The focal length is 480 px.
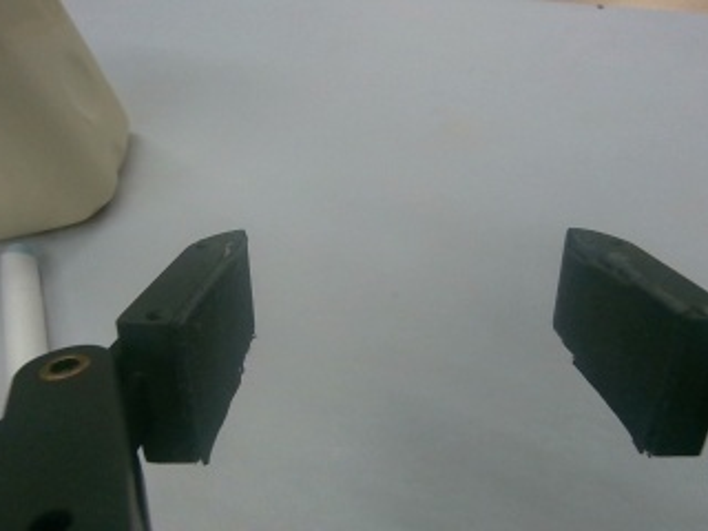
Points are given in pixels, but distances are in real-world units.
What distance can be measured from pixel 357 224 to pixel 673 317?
14.5cm

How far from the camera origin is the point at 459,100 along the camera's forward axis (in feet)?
0.800

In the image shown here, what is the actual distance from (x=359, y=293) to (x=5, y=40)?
0.148 metres

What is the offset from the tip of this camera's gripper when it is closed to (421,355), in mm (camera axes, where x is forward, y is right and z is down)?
(53, 11, 24)

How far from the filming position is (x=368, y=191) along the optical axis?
0.214m

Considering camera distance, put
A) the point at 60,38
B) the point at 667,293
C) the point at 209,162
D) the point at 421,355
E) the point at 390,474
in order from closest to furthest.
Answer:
the point at 667,293 → the point at 390,474 → the point at 421,355 → the point at 60,38 → the point at 209,162

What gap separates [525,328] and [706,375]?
0.098m

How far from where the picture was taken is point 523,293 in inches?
6.87

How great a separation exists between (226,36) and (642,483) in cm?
31.8

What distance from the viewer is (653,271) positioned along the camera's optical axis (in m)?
0.079

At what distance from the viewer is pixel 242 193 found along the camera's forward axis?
22.4 cm

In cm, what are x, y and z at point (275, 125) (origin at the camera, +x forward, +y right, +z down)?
(25.1, -4.0, -7.3)

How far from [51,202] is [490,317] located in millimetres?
183

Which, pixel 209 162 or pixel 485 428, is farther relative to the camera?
pixel 209 162

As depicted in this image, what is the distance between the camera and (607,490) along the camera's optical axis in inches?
5.25

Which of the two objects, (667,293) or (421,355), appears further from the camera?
(421,355)

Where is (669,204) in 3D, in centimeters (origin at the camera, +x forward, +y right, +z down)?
(18.9, 12.8, -2.5)

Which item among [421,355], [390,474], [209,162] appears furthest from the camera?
[209,162]

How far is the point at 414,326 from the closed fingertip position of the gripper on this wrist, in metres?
0.063

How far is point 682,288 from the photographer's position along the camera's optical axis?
0.241 ft

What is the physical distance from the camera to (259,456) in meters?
0.152

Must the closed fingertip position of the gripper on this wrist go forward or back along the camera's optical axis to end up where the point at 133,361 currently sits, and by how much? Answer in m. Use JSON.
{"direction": "back", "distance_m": 0.041}

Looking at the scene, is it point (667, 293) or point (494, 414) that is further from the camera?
point (494, 414)

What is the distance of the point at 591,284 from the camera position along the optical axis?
3.37 inches

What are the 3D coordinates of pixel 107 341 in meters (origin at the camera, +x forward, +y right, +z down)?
(0.185, -0.093, 0.029)

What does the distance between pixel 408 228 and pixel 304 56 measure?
14.8 centimetres

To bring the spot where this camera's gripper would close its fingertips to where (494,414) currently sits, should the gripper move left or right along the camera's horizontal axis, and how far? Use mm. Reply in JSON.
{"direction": "right", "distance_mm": 32}
